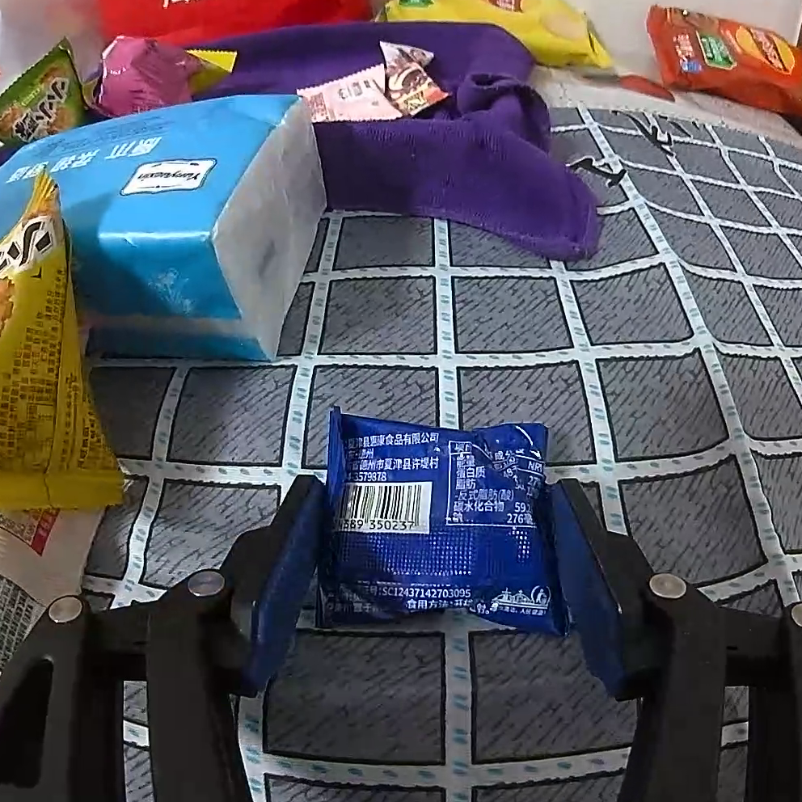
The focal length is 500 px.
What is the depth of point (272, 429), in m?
0.13
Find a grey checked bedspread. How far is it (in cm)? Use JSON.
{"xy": [671, 314], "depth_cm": 15.8}
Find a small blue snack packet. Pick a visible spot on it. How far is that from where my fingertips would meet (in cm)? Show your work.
Where the fingertips would meet: pixel (441, 499), depth ≈ 12.9 cm
Small blue snack packet: pixel (441, 524), depth ≈ 10.3 cm
Ahead = object depth − fingertip depth = 10.3 − 12.9 = -2.6 cm
Right of the fingertips ≈ 0.0 cm
Down from the fingertips ≈ -0.2 cm
Distance = √(ahead² + right² + down²) = √((-2.6)² + 0.0² + (-0.2)²) = 2.6 cm
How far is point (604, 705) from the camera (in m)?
0.08
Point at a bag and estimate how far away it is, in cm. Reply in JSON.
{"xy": [7, 378], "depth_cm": 8.0}
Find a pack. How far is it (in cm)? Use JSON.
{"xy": [145, 225], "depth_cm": 10.7}
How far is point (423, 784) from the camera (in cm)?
7.4
